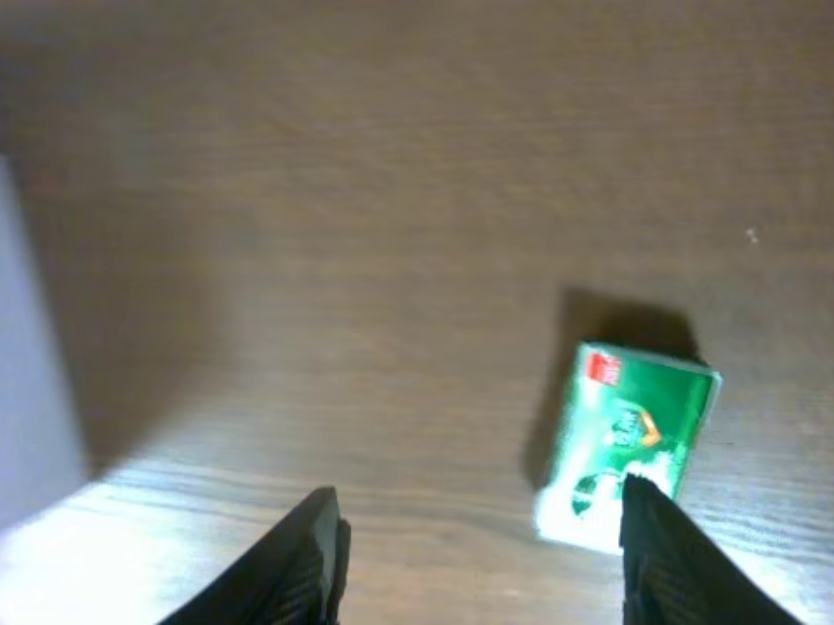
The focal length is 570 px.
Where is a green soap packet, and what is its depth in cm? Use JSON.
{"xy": [642, 393], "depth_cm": 21.5}
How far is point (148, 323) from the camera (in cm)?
29.5
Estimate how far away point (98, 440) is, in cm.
31.2
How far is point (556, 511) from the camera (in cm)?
22.8
